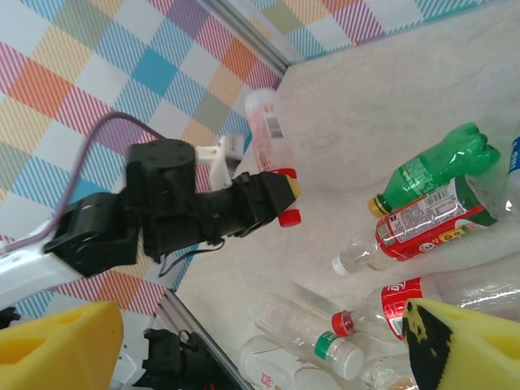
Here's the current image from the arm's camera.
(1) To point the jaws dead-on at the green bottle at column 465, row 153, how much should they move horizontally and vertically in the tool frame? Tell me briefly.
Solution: Go 240 mm right and 46 mm down.
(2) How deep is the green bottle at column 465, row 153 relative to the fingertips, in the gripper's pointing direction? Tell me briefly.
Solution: It's 285 mm.
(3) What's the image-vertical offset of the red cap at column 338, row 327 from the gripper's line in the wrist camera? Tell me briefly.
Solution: It's 253 mm down.
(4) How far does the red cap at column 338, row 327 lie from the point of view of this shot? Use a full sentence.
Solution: The camera is 401 mm from the red cap at column 338, row 327.
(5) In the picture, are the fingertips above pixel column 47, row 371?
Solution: Yes.
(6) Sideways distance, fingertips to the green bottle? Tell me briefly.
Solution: From here, 240 mm right.
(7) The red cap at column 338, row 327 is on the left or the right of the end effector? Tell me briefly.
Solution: right
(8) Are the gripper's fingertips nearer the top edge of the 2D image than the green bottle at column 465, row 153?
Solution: No.
